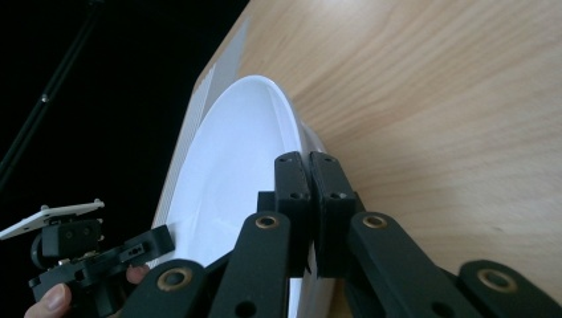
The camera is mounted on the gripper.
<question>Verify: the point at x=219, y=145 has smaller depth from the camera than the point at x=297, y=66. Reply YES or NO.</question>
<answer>YES</answer>
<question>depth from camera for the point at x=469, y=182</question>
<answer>4.3 inches</answer>
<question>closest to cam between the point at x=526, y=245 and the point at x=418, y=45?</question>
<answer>The point at x=526, y=245</answer>
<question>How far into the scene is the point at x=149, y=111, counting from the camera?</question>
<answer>46.4 inches</answer>
